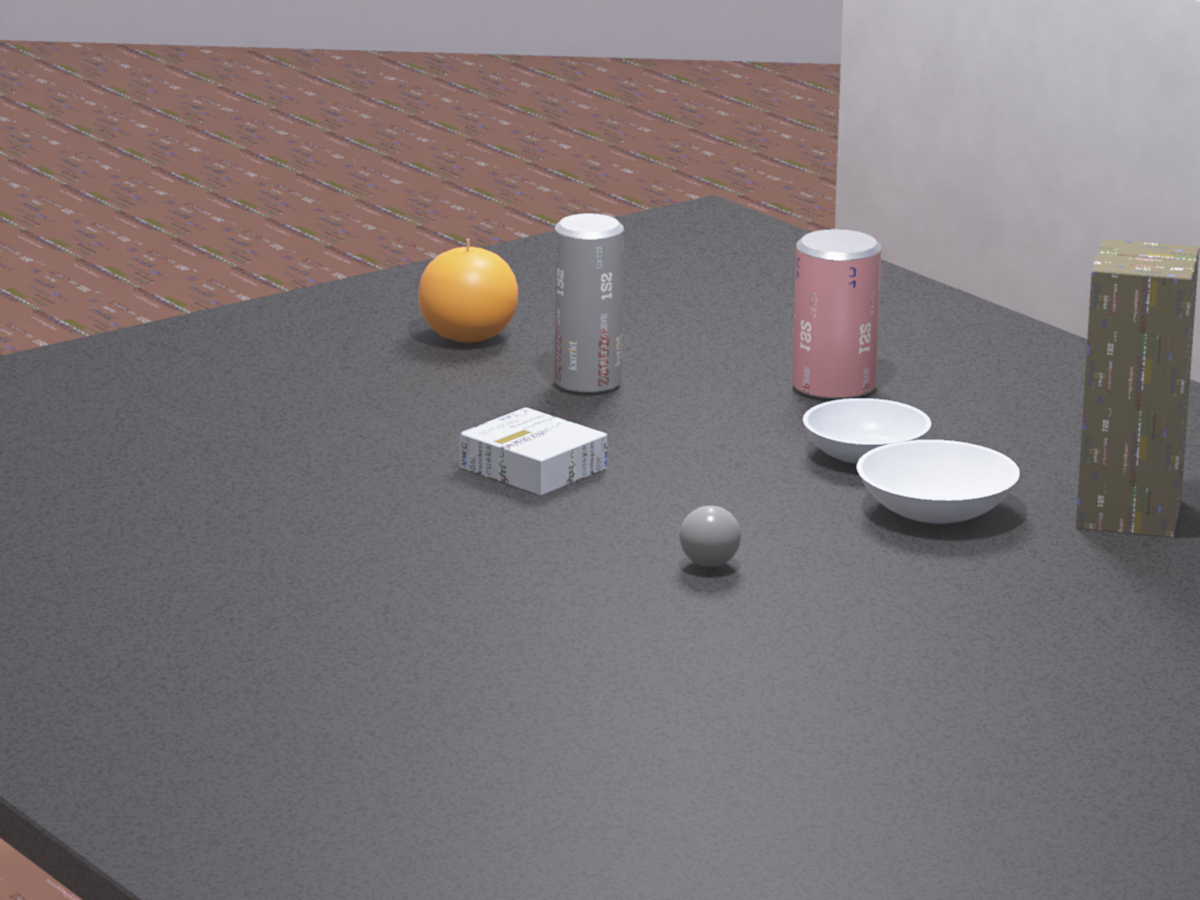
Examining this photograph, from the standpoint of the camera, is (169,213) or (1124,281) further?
(169,213)

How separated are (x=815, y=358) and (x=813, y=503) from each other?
0.216 metres

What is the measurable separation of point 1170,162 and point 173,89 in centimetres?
336.5

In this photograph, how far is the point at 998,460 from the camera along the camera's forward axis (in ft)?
9.050

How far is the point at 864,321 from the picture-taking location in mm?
2929

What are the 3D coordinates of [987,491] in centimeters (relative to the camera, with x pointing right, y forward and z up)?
(28.2, 275.1, -3.0)

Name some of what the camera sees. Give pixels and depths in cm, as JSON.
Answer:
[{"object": "box", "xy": [1137, 387], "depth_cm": 266.4}, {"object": "ball", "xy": [710, 536], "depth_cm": 261.4}]

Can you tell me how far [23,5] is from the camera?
258.83 inches

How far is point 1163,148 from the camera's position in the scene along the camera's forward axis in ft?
10.495

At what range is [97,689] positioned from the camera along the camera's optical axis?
2.441 metres

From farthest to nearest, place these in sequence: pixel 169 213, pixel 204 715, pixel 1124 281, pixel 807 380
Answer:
pixel 169 213, pixel 807 380, pixel 1124 281, pixel 204 715

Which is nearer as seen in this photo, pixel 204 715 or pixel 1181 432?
pixel 204 715

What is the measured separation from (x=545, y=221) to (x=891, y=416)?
2836mm

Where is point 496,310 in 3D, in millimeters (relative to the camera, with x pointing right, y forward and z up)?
(-83, 3034, 112)

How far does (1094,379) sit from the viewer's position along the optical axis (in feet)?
8.757

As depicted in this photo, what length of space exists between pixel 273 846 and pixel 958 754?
1.441 feet

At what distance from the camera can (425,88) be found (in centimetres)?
634.2

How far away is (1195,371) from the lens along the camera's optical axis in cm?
322.6
